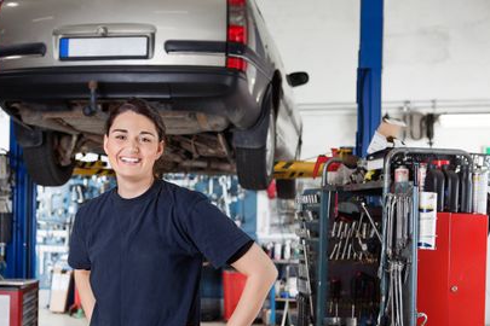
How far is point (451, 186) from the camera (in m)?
2.723
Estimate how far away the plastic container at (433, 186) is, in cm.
270.1
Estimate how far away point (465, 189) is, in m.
2.754
